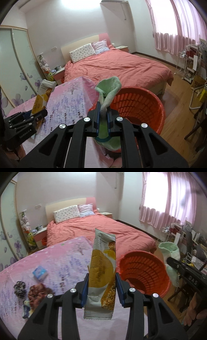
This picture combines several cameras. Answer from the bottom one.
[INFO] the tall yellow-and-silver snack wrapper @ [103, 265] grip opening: 3.6 cm
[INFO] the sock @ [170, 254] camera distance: 14.0 cm
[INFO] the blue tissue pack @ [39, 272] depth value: 24.2 cm
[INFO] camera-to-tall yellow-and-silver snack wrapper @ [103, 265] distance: 10.7 cm
